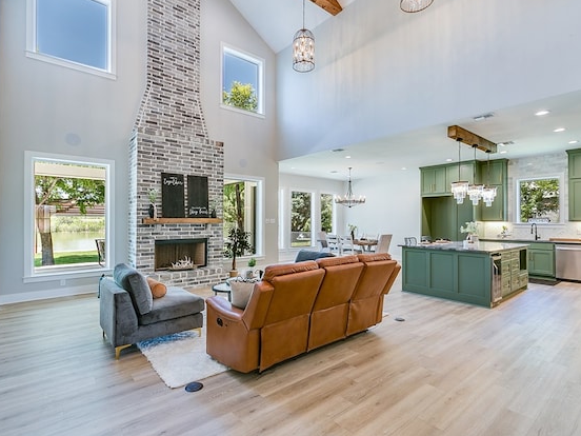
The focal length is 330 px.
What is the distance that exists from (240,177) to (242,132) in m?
1.17

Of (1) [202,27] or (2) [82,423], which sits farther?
(1) [202,27]

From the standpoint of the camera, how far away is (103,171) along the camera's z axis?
21.5 feet

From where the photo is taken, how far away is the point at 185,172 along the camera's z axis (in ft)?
22.6

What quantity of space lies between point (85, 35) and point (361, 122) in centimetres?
565

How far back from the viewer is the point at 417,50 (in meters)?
5.75

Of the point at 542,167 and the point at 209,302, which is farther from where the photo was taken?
the point at 542,167

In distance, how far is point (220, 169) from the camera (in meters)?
7.41

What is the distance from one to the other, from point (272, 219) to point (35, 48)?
601 centimetres

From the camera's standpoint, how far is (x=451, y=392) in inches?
108

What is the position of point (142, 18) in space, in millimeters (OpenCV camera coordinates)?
(-3079, -4158, 6765)

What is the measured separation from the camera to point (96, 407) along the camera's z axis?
2.53 m

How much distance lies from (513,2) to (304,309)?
519 centimetres

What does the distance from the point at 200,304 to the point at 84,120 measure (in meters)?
4.57

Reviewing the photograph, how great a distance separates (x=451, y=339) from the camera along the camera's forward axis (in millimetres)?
3938

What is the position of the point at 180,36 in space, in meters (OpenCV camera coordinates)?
(-2.45, -4.05, 7.24)

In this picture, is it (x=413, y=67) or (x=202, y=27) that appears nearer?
(x=413, y=67)

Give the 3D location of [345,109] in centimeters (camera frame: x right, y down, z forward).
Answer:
(120, -236, 703)

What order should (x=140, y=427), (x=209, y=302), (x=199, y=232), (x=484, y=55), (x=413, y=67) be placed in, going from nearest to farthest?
(x=140, y=427), (x=209, y=302), (x=484, y=55), (x=413, y=67), (x=199, y=232)

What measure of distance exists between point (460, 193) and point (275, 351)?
15.4 feet

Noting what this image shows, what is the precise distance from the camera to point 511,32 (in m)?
4.66

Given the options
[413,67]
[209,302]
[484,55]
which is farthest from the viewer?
[413,67]

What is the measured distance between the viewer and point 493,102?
4.88 metres
